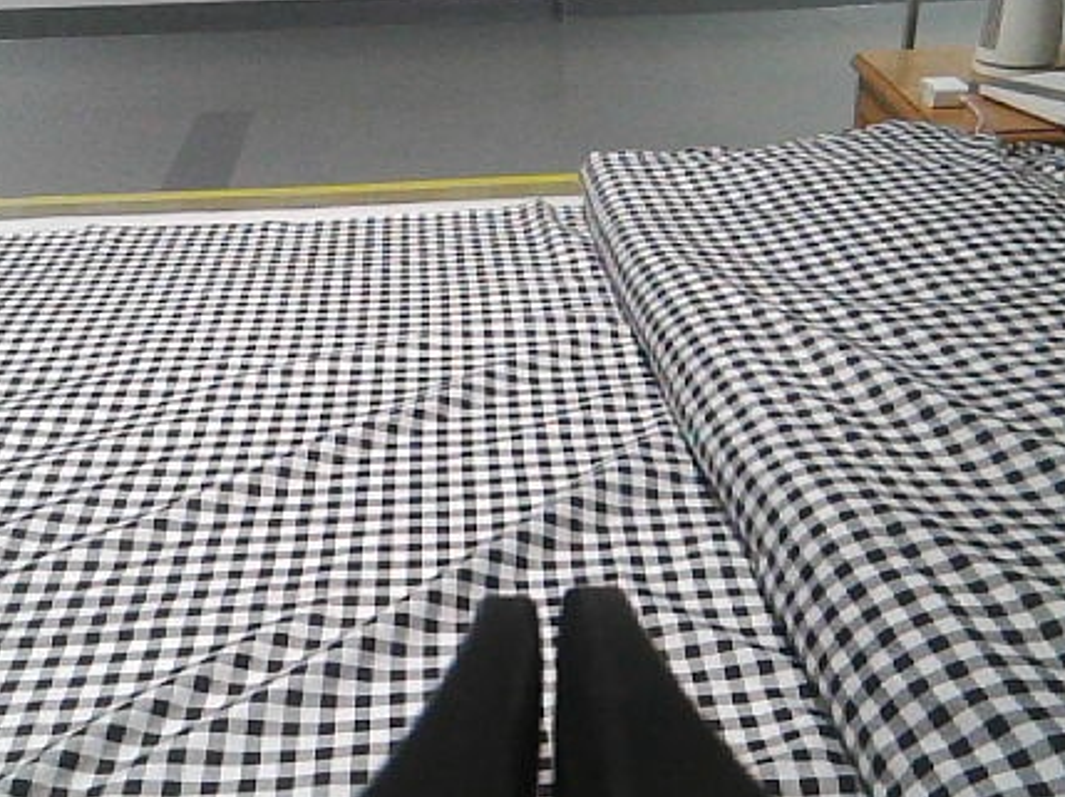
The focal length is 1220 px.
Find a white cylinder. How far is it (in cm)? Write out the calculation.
Pixel: (1021, 31)
Edge pixels: (986, 4), (1062, 12)
Size in the image = √((1062 - 986)² + (12 - 4)²) = 76 px
Actual size ≈ 11.4 cm
Distance from the camera = focal length × actual size / size in the image = 1220 × 11.4 / 76 = 183.0 cm
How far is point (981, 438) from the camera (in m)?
0.838
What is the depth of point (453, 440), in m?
1.015
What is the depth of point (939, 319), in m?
1.017
